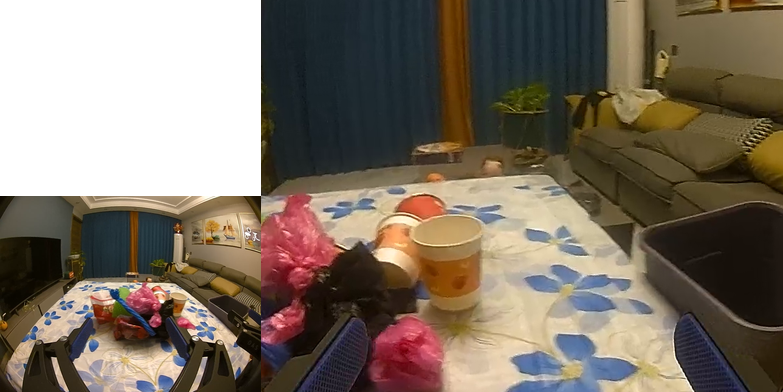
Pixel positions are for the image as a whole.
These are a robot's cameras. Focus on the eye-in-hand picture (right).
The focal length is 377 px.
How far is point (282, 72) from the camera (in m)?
2.764
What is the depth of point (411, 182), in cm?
283.1
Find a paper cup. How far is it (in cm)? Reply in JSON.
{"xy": [451, 261], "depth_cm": 33.6}
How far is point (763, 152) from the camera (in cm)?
153.9
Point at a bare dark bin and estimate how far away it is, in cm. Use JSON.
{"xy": [760, 270], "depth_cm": 44.2}
